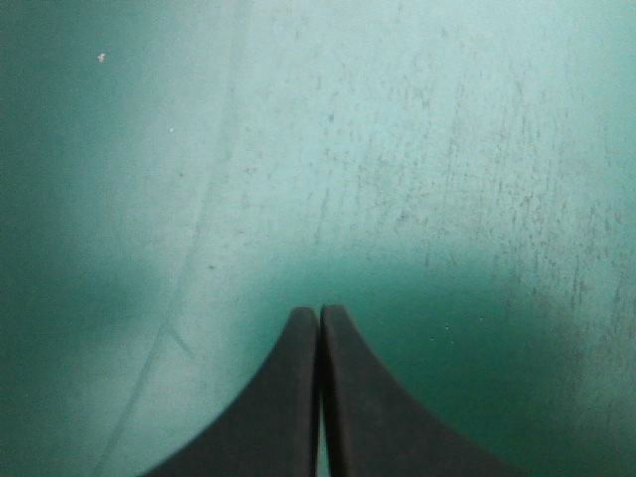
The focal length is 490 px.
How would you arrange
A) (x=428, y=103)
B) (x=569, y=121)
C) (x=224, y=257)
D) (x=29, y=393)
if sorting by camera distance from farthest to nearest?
(x=569, y=121), (x=428, y=103), (x=224, y=257), (x=29, y=393)

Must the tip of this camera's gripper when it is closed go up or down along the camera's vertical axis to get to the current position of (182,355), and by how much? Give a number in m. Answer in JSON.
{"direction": "down", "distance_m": 0.040}

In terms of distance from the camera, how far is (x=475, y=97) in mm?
346

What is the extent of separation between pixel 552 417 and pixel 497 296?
0.335 feet

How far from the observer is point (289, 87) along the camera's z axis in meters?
0.285

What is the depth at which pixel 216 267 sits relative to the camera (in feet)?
0.853

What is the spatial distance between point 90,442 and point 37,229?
102 millimetres

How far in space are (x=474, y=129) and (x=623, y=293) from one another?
19.6 centimetres

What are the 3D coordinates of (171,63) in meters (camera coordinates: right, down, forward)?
(-0.074, -0.078, 0.256)

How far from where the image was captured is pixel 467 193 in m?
0.338

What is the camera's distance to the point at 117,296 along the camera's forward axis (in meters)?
0.239

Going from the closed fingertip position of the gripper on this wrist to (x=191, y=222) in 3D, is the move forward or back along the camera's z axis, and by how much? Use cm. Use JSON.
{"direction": "forward", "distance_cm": 13.6}

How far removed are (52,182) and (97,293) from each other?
56mm

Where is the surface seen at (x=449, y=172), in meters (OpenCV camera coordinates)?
(0.091, -0.028, 0.332)

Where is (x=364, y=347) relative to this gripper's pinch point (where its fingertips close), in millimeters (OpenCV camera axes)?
(8, -6, -25)

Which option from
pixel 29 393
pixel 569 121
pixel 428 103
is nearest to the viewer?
pixel 29 393

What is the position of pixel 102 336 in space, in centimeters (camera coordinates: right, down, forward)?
(-10.0, 5.8, 23.5)

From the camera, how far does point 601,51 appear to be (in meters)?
0.409

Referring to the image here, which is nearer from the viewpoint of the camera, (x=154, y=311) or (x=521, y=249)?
(x=154, y=311)

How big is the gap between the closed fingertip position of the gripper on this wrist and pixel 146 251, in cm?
15.2

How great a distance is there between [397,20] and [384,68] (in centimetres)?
3.4

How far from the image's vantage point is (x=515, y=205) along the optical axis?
1.169ft

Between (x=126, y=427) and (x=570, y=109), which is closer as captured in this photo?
(x=126, y=427)

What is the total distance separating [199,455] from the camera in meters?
0.063

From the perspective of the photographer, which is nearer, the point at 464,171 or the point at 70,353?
the point at 70,353

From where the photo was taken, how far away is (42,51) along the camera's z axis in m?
0.231

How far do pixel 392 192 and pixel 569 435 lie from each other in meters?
0.233
